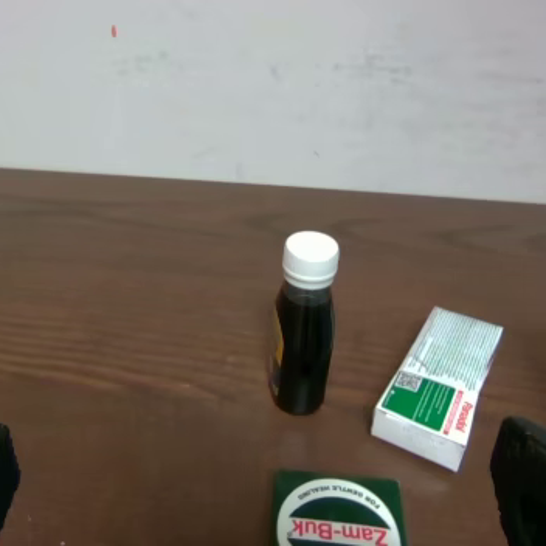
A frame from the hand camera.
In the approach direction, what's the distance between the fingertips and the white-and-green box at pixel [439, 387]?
Roughly 16.5 cm ahead of the tips.
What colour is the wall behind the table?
The wall is white.
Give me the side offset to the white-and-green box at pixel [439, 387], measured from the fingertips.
Just about 11.7 cm right.
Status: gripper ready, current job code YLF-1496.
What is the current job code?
The current job code is YLF-1496.
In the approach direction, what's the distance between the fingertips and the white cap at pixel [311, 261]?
Roughly 16.6 cm ahead of the tips.
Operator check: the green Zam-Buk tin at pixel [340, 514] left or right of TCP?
Right for the green Zam-Buk tin at pixel [340, 514].
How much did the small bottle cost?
Can't tell from the photo
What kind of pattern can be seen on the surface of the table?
Wood grain
